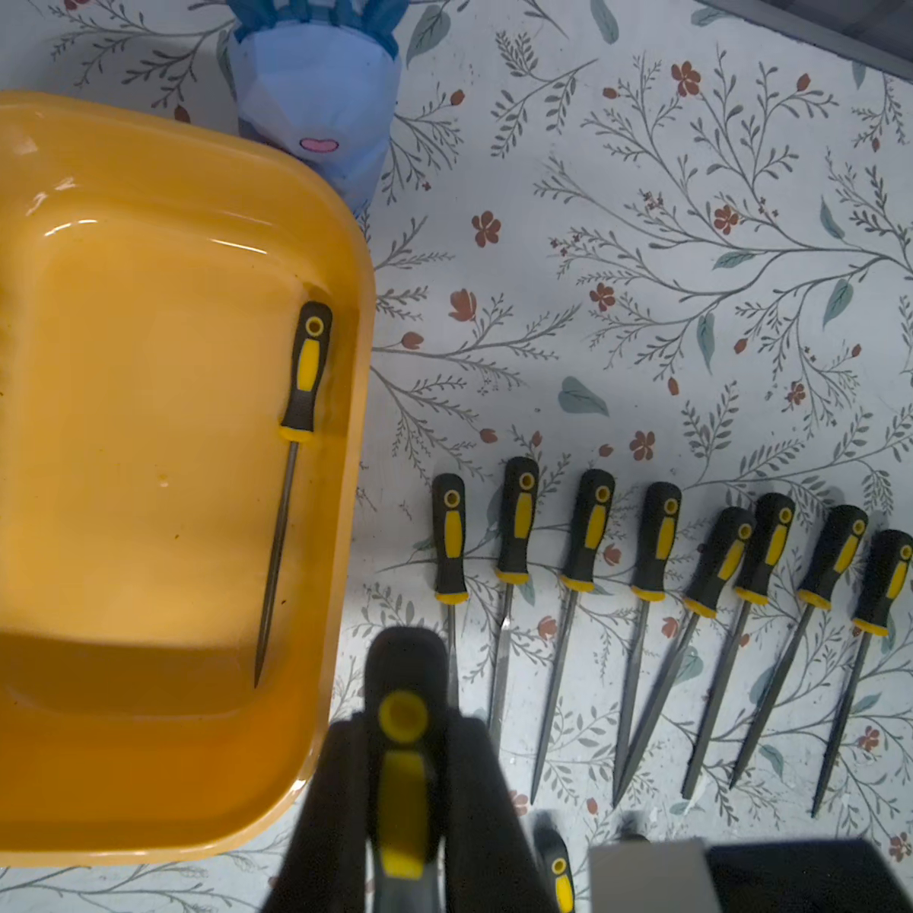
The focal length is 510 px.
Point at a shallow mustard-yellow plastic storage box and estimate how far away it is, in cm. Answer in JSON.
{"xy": [98, 255], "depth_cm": 23.0}
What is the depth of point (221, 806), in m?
0.218
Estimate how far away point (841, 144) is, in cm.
30.7
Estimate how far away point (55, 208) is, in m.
0.214
